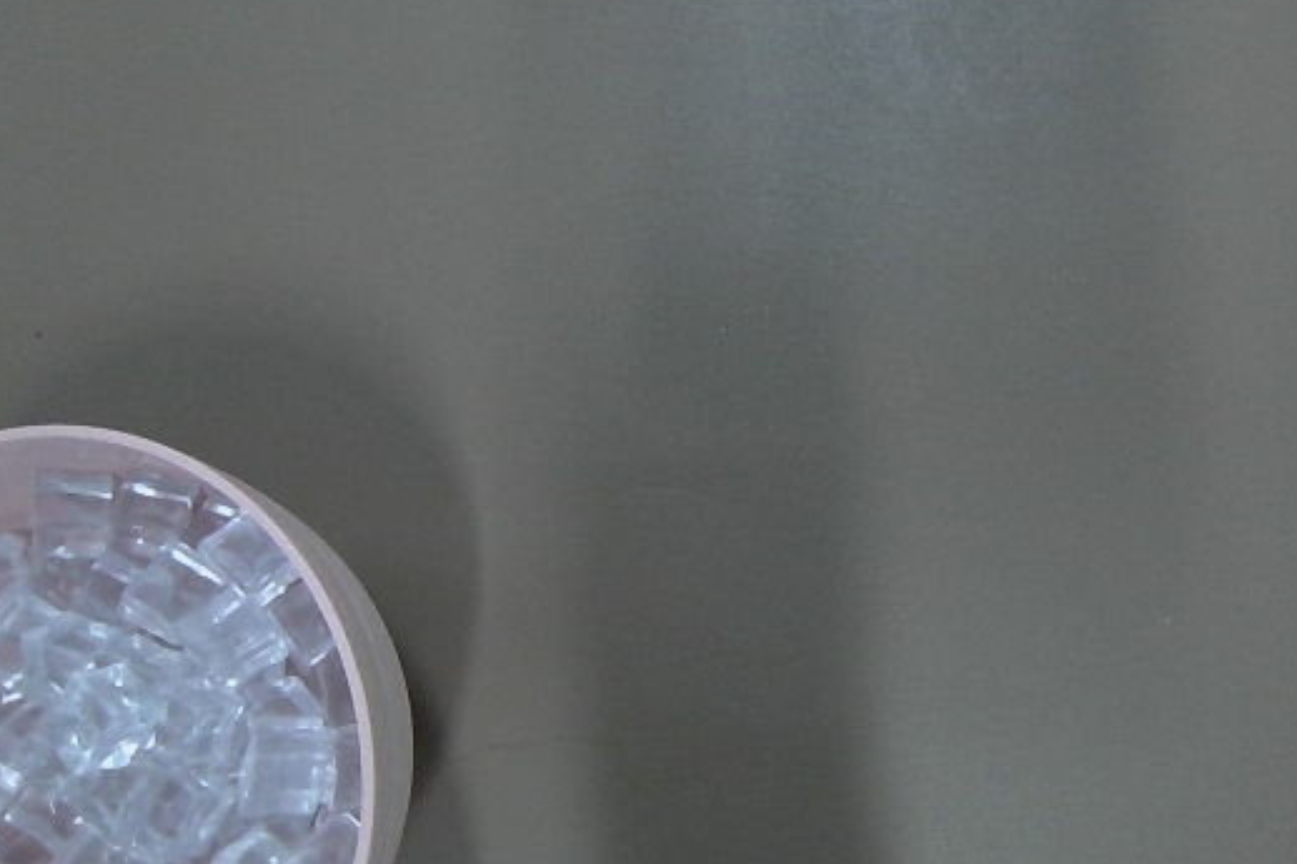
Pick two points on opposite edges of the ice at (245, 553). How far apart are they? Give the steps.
Physical span ~ 2.4 cm
Edge pixels: (221, 529), (281, 589)
Span in the image = sqrt((281 - 221)**2 + (589 - 529)**2) = 85 px
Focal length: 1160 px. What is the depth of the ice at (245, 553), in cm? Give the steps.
Depth = focal length * physical span / span in the image = 1160 * 2.4 / 85 = 32.8 cm
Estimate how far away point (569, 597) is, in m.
0.400
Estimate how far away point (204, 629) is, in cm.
35.2
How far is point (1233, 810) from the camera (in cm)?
36.5
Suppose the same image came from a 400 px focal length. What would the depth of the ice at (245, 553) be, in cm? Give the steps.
Depth = focal length * physical span / span in the image = 400 * 2.4 / 85 = 11.3 cm
